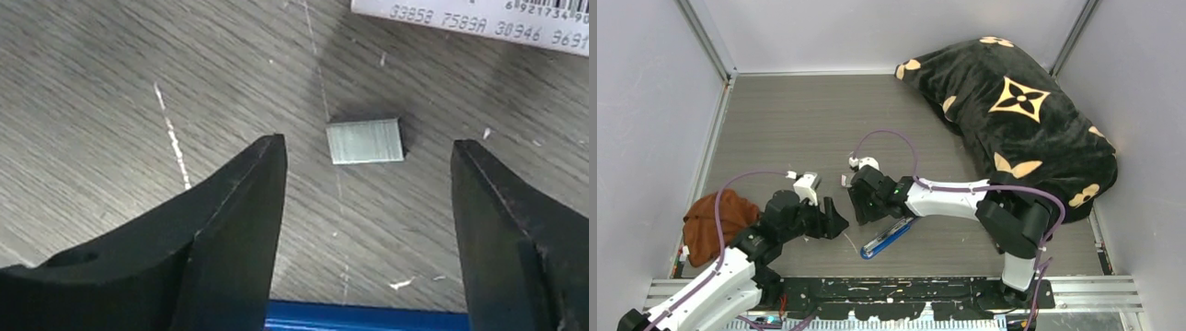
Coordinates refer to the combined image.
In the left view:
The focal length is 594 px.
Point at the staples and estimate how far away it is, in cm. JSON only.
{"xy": [365, 142], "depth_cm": 17.1}
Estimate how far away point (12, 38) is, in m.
0.192
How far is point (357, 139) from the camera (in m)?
0.171
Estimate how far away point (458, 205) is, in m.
0.135
